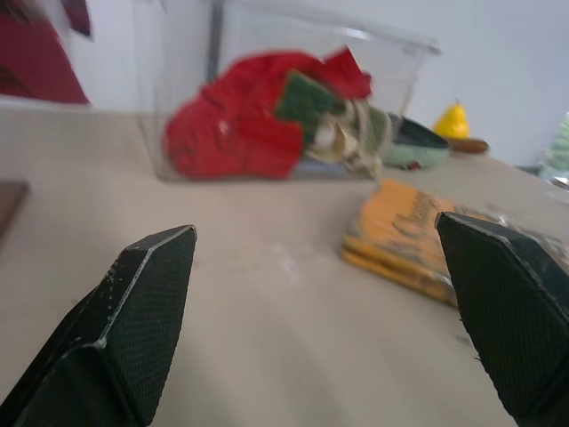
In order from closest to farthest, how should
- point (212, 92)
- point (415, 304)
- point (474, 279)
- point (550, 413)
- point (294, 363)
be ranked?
point (550, 413) < point (474, 279) < point (294, 363) < point (415, 304) < point (212, 92)

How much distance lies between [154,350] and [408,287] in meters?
0.240

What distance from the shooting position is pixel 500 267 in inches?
2.77

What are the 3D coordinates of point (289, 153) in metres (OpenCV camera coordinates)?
(0.005, -0.067, 0.388)

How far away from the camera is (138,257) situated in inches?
2.78

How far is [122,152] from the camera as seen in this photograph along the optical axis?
380 mm

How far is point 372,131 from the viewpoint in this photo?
1.436 ft

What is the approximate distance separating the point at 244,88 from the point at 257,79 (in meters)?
0.015

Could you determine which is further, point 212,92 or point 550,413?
point 212,92

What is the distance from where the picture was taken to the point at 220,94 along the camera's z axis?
32.3 cm

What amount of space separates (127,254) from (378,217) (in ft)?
0.881

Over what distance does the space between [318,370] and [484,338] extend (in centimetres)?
13.0

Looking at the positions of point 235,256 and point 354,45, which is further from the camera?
point 354,45

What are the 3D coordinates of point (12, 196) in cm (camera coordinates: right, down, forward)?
(-20.3, -1.4, 25.7)

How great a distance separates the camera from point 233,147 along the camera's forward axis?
0.352 m

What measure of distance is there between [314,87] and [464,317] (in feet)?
1.050

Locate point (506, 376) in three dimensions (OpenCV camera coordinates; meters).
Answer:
(0.044, 0.033, 0.069)

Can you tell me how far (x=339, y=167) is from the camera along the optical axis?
43.8 centimetres

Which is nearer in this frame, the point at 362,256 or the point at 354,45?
the point at 362,256

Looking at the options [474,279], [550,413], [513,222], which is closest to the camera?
[550,413]

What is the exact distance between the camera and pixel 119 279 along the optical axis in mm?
65

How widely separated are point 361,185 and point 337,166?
0.041 m

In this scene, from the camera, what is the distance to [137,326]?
0.064 metres
